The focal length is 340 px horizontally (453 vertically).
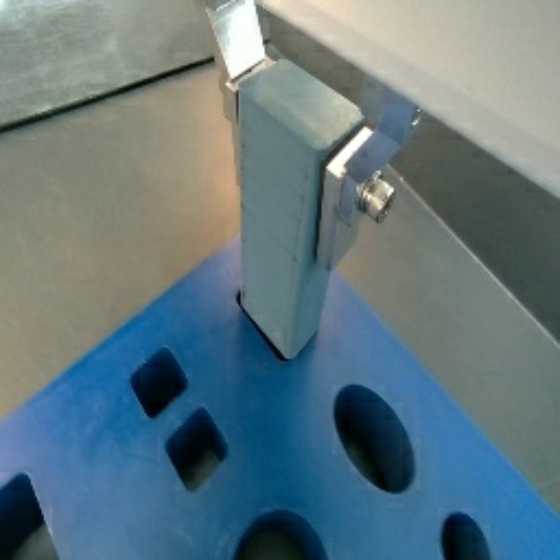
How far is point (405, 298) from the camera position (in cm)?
27.2

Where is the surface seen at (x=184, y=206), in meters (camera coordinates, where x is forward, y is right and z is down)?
(0.296, -0.077, -0.048)

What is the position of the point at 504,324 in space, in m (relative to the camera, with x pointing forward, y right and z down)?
(0.269, 0.183, 0.027)

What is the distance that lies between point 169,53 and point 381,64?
14.51 inches

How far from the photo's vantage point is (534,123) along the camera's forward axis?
62 millimetres

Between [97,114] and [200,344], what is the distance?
0.26 metres

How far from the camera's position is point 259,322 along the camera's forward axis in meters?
0.18

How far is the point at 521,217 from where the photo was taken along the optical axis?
0.866ft

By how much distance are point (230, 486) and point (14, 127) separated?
0.34 meters

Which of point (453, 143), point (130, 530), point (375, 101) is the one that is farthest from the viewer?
point (453, 143)

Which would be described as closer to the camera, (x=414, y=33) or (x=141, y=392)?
(x=414, y=33)

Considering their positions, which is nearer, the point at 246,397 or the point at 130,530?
the point at 130,530

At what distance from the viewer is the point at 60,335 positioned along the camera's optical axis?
0.23m

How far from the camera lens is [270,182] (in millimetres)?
124

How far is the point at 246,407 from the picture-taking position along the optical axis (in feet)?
0.55

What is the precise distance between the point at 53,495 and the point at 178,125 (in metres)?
0.28

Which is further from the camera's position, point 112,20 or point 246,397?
point 112,20

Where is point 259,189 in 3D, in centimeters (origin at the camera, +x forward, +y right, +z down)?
(13.0, -0.6, -2.6)

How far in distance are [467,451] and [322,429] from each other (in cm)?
7.3

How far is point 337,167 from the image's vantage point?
0.342ft

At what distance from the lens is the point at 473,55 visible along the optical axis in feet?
0.22

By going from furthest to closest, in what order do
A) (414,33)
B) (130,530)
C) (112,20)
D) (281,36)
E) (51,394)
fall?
(281,36) > (112,20) > (51,394) > (130,530) > (414,33)

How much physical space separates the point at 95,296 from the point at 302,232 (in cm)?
18.7
